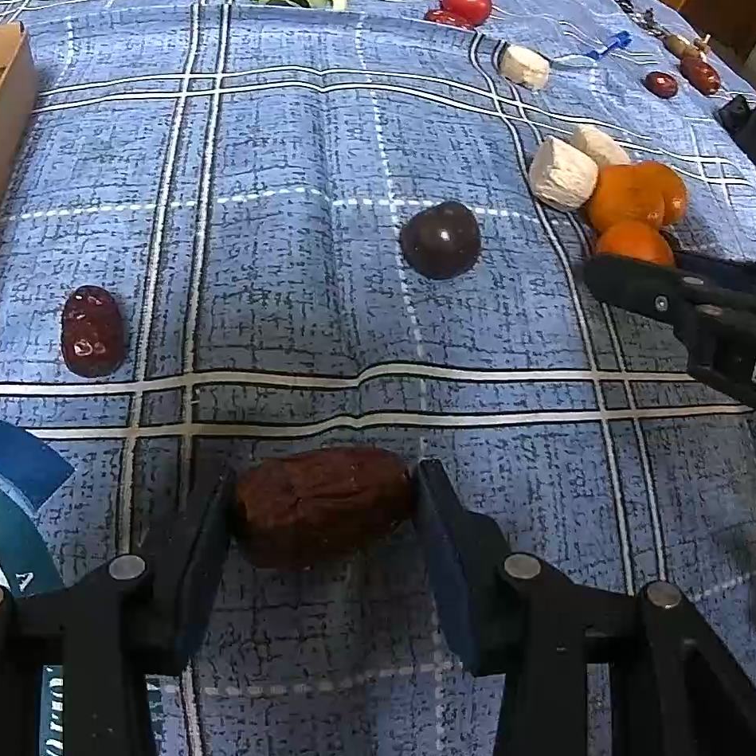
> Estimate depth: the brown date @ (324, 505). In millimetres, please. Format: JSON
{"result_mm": 100}
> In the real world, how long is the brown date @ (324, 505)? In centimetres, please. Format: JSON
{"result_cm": 4.1}
